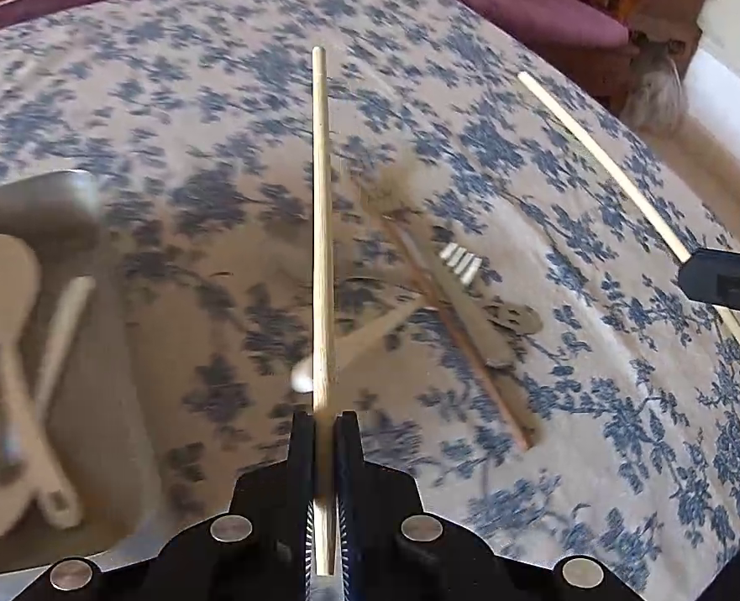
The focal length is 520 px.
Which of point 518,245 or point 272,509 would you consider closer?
point 272,509

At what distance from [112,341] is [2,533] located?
0.118 meters

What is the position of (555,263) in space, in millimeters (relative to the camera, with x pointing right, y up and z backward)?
(125, 25, -332)

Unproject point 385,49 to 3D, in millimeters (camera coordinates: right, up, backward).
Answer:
(20, 263, -499)

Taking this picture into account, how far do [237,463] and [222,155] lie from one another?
228mm

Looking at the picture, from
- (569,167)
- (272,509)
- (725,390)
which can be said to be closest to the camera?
(272,509)

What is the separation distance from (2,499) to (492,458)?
0.756 ft

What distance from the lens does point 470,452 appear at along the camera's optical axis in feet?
0.796

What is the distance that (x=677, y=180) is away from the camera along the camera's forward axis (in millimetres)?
440

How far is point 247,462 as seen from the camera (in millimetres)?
222

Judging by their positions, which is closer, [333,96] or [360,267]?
[360,267]

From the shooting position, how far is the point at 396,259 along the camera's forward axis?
12.29 inches

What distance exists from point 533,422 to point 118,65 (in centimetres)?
47.0

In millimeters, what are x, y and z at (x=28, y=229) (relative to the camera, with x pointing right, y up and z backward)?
(-201, 43, -256)

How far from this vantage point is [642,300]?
0.327 meters

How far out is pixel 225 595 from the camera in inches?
2.64

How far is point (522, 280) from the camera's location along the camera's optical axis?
318 millimetres

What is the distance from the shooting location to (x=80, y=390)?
227 mm

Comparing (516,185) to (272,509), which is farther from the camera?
(516,185)

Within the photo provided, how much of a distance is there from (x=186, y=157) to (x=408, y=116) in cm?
18.7

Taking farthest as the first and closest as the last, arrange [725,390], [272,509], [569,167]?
1. [569,167]
2. [725,390]
3. [272,509]

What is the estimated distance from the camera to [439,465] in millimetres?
236

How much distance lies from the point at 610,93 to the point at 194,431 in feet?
4.386
